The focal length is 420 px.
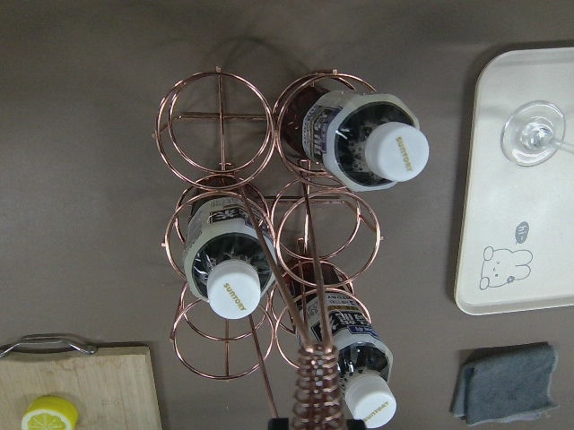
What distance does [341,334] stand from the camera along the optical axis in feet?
1.081

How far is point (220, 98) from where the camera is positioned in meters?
0.400

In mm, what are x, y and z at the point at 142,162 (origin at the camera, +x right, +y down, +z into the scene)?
(-146, -55, 418)

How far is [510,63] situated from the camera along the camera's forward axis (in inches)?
16.20

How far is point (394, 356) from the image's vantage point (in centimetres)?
54.3

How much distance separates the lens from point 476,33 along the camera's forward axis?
40.1cm

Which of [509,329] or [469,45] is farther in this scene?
[509,329]

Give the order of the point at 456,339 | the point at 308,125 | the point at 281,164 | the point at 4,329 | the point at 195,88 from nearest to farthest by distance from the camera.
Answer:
1. the point at 308,125
2. the point at 195,88
3. the point at 281,164
4. the point at 4,329
5. the point at 456,339

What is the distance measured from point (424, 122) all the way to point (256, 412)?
0.422m

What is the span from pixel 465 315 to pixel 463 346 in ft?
0.160

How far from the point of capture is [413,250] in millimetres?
485

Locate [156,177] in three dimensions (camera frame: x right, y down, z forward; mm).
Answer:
(-134, -41, 426)

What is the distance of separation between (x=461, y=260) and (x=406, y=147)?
315mm

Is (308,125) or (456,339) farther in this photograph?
(456,339)

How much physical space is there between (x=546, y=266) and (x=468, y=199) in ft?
0.494

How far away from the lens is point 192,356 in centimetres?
51.1

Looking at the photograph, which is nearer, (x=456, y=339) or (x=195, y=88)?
(x=195, y=88)

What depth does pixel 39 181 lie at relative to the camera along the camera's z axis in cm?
41.6

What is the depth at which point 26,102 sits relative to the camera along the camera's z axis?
0.387m

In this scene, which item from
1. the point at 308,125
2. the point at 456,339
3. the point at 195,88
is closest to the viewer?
the point at 308,125

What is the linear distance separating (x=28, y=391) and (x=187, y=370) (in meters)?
0.184

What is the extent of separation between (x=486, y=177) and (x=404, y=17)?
0.193 metres

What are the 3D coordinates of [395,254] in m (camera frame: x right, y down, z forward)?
(0.126, 0.044, 0.486)
